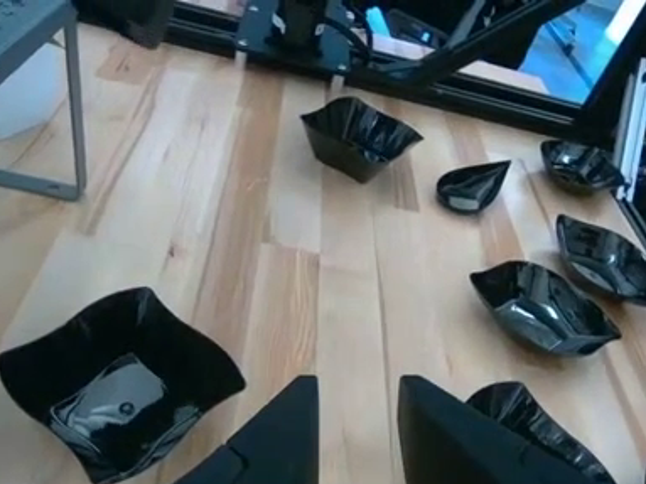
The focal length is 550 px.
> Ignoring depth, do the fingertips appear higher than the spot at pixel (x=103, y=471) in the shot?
yes
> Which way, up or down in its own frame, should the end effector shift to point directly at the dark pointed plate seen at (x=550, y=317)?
down
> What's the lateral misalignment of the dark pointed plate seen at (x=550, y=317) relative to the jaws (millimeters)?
152 millimetres right
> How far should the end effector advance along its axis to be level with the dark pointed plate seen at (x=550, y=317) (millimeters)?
253 millimetres
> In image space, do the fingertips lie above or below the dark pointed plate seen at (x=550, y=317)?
below
